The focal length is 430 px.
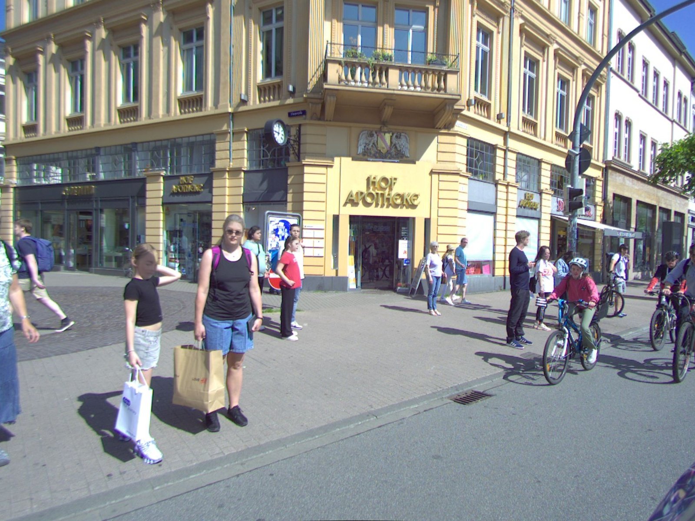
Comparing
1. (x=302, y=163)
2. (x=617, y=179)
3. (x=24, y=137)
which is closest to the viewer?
(x=302, y=163)

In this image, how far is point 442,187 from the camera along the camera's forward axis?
532 inches

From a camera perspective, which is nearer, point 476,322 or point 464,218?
point 476,322

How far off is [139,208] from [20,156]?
831 centimetres

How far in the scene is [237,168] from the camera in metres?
14.3

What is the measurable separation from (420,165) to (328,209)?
124 inches

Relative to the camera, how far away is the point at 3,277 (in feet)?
9.49

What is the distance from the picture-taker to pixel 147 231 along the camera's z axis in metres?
16.3

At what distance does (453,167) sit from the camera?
1344 centimetres

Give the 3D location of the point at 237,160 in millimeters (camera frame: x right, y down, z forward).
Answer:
(-3692, -3249, 14557)

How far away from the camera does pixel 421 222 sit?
13.4 metres

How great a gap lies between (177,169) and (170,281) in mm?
14391

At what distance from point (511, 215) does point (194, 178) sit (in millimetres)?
11555

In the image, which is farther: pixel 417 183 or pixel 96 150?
pixel 96 150

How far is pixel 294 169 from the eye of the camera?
43.9ft

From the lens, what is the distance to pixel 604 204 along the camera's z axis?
21497 mm

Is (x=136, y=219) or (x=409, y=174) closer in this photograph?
(x=409, y=174)

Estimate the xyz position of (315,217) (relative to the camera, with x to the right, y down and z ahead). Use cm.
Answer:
(-96, -126, 1315)

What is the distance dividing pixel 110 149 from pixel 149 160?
2.23 m

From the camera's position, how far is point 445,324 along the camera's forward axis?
8.60m

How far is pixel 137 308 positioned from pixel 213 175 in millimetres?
12389

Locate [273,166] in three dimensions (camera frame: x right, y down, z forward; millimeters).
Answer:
(-2666, -3317, 15762)

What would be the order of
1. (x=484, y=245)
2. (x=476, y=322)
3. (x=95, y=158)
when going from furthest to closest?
(x=95, y=158), (x=484, y=245), (x=476, y=322)
